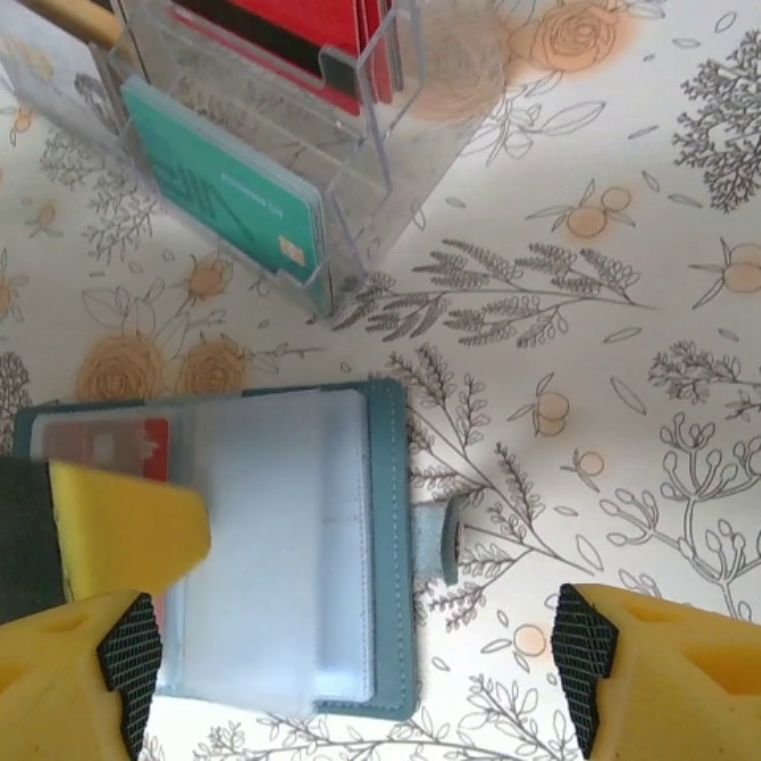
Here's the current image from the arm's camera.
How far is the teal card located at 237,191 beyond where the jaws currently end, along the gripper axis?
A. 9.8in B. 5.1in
B
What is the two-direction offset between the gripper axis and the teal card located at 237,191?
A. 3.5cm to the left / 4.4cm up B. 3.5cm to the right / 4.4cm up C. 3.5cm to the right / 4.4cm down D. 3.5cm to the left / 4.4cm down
A
